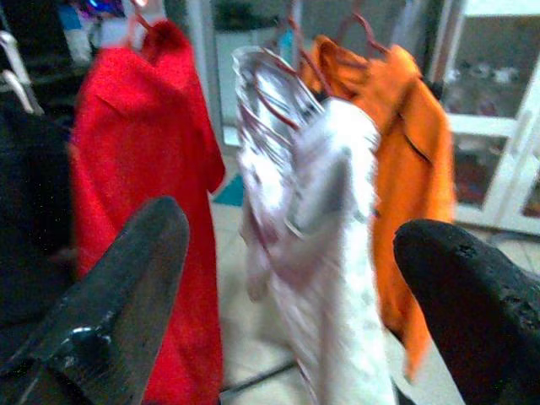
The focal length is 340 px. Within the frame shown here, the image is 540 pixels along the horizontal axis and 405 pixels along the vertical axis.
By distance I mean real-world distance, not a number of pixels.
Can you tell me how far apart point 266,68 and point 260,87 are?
0.027 meters

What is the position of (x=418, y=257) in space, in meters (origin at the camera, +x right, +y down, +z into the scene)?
(0.040, 0.016, 0.091)

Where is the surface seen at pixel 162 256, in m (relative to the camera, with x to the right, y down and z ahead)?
(-0.025, 0.014, 0.079)

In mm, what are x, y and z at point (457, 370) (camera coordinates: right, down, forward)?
(43, 40, 77)

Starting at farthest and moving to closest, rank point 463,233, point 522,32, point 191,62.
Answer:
point 522,32 → point 191,62 → point 463,233

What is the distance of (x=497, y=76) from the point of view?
40.60 inches

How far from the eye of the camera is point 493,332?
0.064 meters

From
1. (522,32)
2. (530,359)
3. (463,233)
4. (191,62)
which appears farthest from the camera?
(522,32)

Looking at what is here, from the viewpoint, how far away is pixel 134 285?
0.065 meters

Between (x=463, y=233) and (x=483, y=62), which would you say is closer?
(x=463, y=233)

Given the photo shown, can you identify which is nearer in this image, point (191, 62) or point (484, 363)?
point (484, 363)

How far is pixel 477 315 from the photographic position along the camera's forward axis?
0.068 meters

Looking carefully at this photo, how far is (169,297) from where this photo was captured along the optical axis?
0.086 meters

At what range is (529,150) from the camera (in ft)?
3.462

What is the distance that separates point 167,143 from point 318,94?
0.742ft

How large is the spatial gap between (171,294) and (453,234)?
0.239 ft

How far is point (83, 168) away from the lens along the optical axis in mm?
291

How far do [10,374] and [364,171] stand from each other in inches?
12.32

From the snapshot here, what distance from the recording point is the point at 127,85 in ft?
1.023

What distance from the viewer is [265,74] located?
1.577 ft

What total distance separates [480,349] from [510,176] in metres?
1.288

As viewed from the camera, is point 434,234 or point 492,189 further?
point 492,189

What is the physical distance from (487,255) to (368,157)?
0.893ft
